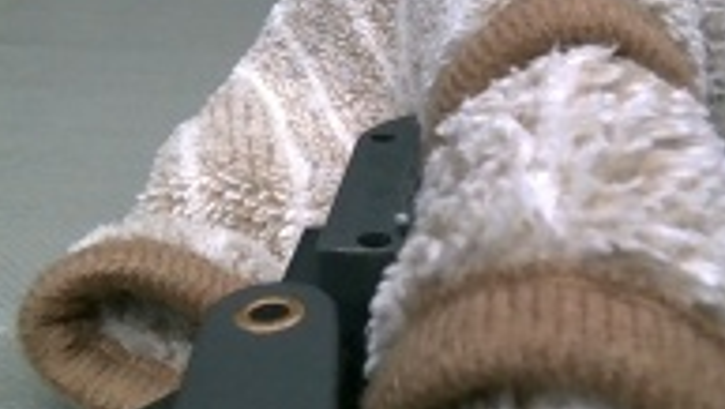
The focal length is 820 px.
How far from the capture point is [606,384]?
61 millimetres

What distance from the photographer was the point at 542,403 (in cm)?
6.2

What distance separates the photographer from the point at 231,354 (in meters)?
0.073

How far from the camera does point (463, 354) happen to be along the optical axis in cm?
6.5

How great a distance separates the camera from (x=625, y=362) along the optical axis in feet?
0.199

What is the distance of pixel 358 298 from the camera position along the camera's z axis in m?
0.086

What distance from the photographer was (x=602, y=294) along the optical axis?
0.214 feet

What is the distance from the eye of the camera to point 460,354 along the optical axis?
0.065m
